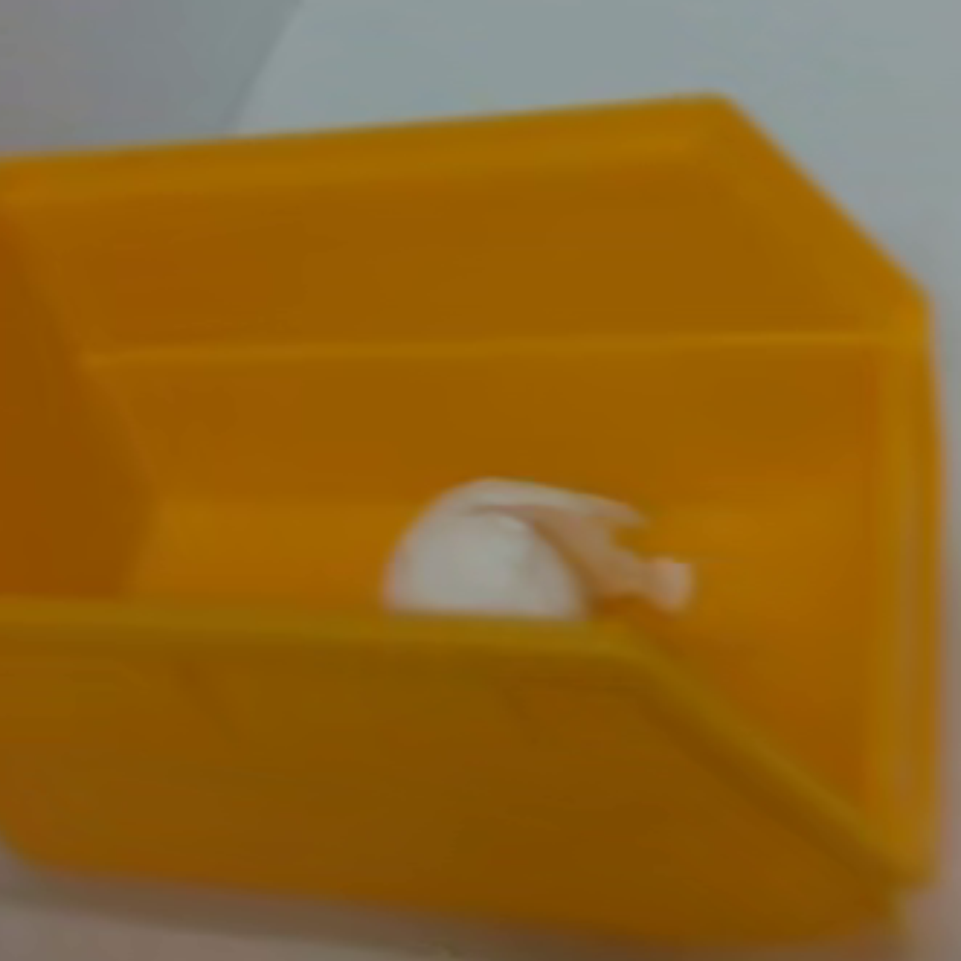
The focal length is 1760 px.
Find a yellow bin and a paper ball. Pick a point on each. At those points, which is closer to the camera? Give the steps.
Yellow bin: pixel (248, 770), depth ≈ 34.2 cm
Paper ball: pixel (521, 550), depth ≈ 38.4 cm
Comparison: 34.2 < 38.4
Closer to the camera: yellow bin
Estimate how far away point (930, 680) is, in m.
0.33
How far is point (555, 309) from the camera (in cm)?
39.7
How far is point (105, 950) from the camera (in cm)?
39.6
